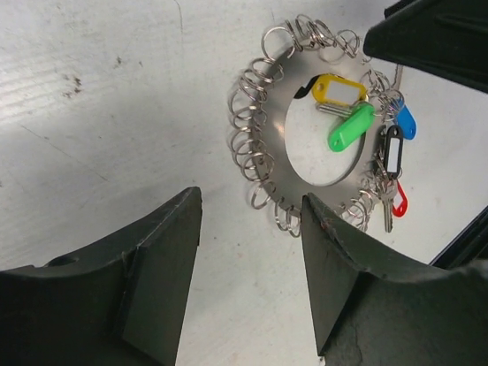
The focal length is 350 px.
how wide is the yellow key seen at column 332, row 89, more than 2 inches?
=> no
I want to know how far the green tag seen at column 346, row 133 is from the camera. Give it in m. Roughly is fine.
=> 0.27 metres
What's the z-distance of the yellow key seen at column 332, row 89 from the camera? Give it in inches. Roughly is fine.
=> 11 inches
